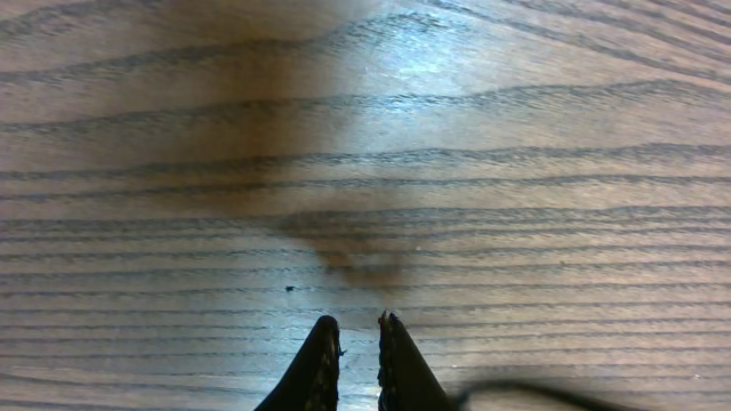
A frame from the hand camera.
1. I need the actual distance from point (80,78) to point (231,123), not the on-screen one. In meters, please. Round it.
0.04 m.
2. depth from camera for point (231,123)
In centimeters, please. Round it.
10 cm.
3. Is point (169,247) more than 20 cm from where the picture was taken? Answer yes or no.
No.
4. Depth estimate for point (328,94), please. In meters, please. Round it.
0.10 m.
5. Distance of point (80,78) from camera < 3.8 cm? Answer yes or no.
No.
